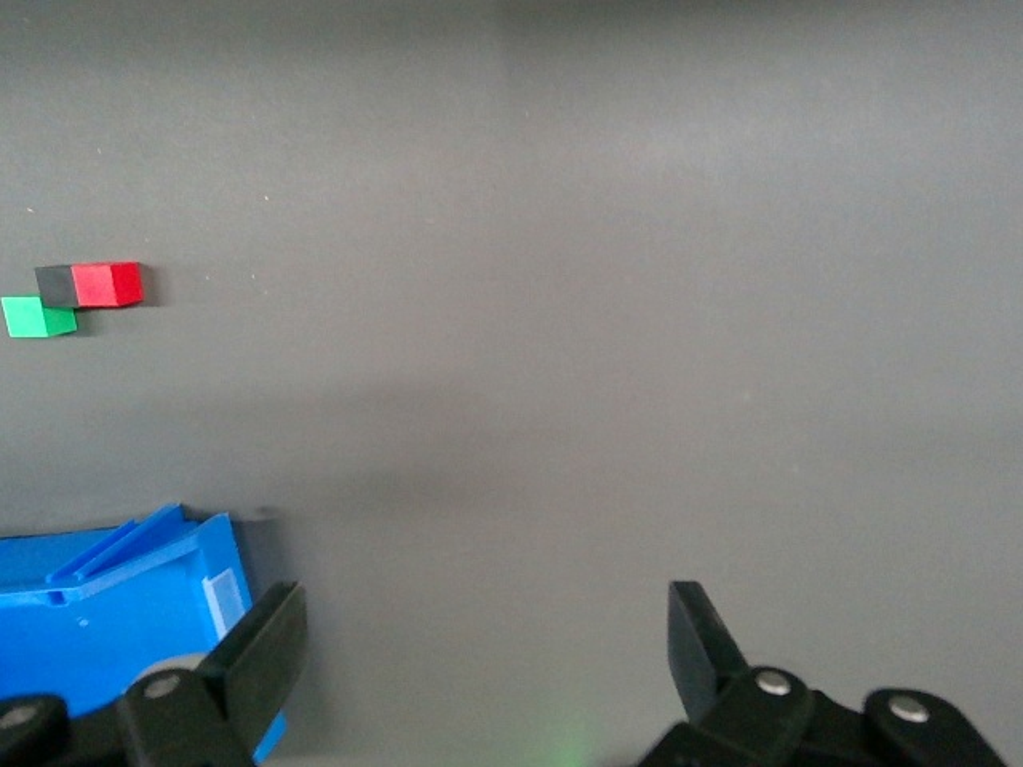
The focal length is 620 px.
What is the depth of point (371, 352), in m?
0.56
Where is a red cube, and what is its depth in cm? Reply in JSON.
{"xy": [112, 283], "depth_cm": 52.8}
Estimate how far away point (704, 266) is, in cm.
52.8
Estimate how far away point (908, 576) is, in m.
0.59
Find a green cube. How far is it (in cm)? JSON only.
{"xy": [29, 320], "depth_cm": 54.0}
